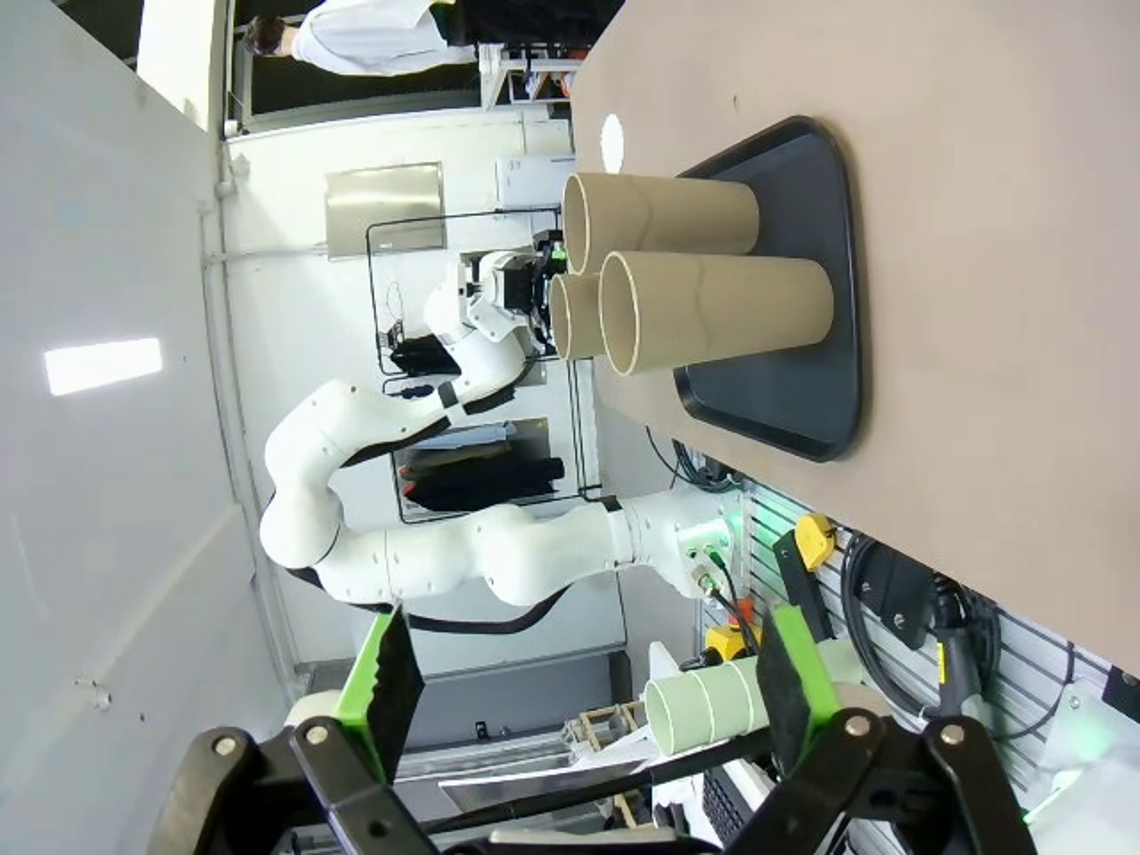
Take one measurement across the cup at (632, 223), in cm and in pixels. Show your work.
True span ≈ 17.2 cm
Opposite edges: (563, 223), (759, 223)
Span in the image = 759 - 563 = 196 px
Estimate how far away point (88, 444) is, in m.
2.15
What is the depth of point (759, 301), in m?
0.42
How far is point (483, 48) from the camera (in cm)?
254.0
